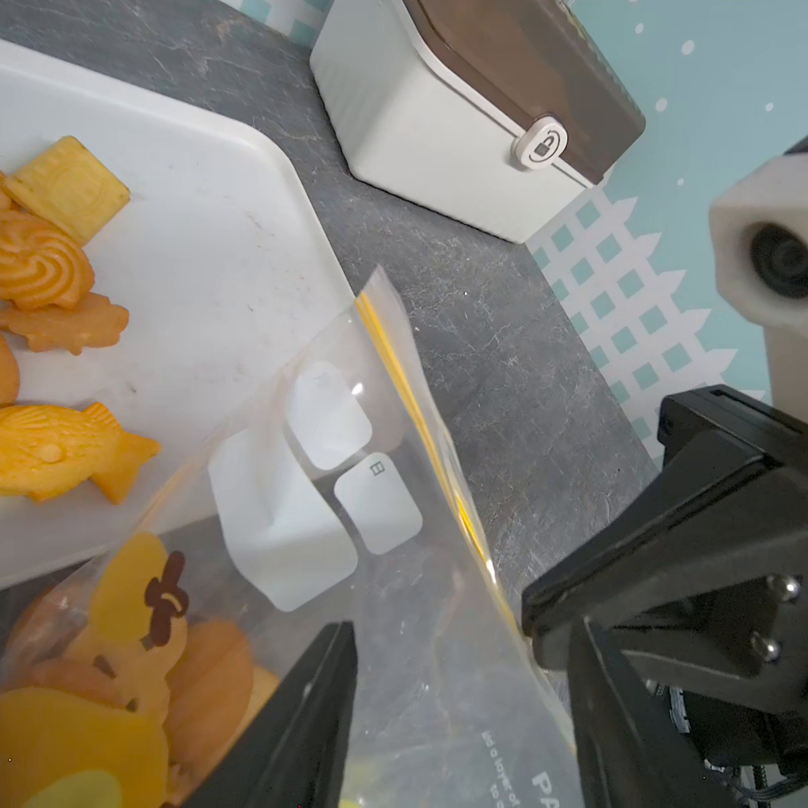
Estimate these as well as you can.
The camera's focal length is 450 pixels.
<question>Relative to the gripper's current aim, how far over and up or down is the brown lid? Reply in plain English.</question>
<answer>Pointing the fingers straight at the brown lid calls for a shift of 2.2 inches to the right and 6.2 inches up.</answer>
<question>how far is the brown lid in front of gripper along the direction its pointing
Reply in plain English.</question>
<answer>Along the gripper's pointing direction, the brown lid lies ahead of the fingertips by 16.3 inches.</answer>
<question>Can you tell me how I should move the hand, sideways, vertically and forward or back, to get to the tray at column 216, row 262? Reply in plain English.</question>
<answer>The three-part move needed to put the fingertips on the tray is 6.0 inches to the left, 1.1 inches up and 8.9 inches forward.</answer>
